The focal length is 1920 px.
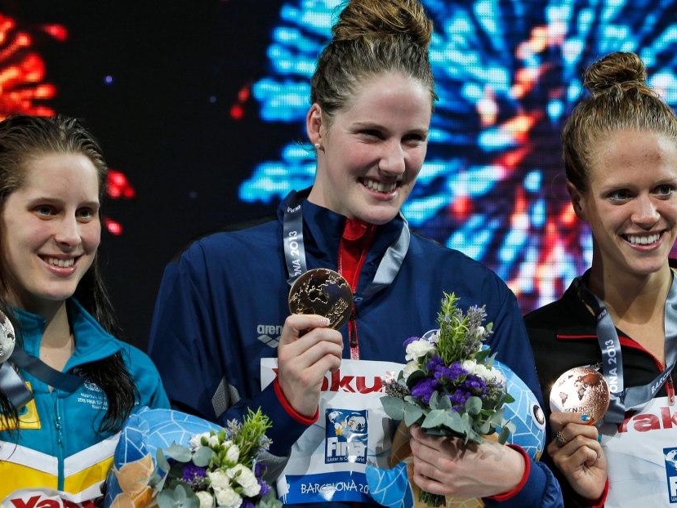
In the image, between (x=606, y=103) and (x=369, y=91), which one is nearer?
(x=369, y=91)

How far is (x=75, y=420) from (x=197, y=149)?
3250mm

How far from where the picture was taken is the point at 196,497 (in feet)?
12.6

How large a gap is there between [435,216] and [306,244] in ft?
9.85

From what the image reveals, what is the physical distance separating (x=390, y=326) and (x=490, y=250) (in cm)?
329

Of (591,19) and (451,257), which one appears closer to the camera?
(451,257)

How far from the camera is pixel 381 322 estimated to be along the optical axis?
492 centimetres

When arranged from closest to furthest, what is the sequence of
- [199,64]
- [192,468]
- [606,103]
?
[192,468]
[606,103]
[199,64]

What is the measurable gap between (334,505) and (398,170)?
850mm

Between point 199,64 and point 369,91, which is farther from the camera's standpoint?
point 199,64

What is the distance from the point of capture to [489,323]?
462 centimetres

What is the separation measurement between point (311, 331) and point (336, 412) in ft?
1.38

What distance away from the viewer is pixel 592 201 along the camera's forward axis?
5.77m

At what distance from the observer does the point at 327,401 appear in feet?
15.6

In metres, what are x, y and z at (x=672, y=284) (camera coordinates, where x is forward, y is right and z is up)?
(5.87, 1.02, -0.09)

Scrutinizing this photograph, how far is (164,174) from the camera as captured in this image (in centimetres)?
753

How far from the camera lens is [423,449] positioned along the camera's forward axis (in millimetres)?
4345

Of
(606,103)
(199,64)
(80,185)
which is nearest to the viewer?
(80,185)

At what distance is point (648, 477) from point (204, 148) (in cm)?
288

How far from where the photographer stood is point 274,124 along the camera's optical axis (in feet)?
25.4

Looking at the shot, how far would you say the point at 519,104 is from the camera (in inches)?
323

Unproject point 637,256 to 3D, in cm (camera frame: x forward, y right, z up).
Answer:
(562, 87, -1)

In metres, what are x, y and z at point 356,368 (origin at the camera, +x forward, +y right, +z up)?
(4.78, 0.04, -0.29)
